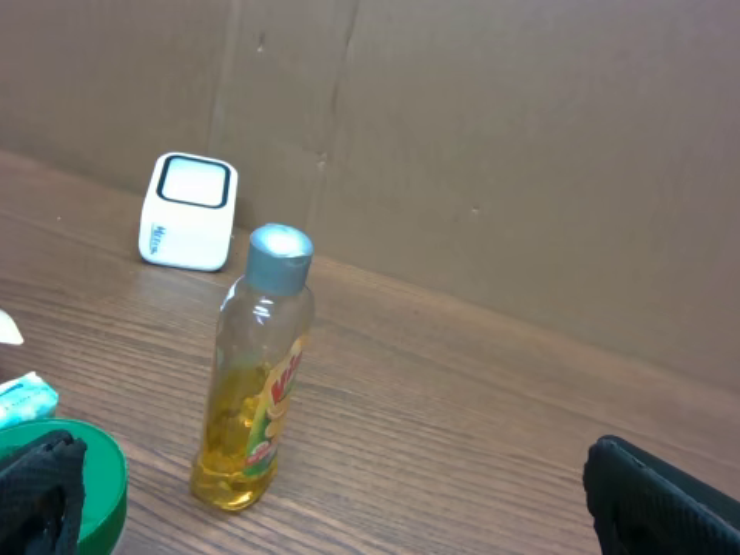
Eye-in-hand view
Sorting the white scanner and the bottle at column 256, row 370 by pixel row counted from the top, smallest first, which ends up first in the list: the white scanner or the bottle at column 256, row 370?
the white scanner
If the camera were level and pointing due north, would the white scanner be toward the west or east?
west
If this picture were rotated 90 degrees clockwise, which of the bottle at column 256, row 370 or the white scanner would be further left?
the bottle
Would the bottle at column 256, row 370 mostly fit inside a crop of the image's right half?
no
